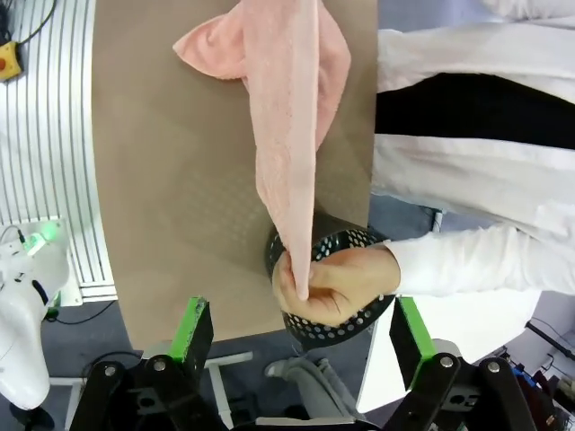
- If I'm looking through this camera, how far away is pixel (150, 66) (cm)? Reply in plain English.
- Roughly 51.4 centimetres.
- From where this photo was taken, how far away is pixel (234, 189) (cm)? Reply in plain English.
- Depth: 64.4 centimetres.
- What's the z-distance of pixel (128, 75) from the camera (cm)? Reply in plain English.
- About 50.4 centimetres from the camera.
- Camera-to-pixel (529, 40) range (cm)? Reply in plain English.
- Somewhere near 33.5 centimetres.
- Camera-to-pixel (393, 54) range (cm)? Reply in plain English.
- Looks like 60.7 centimetres.
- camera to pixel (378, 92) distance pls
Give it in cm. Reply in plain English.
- Roughly 67.9 centimetres.
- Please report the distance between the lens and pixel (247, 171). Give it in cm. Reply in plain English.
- Depth: 64.0 centimetres.
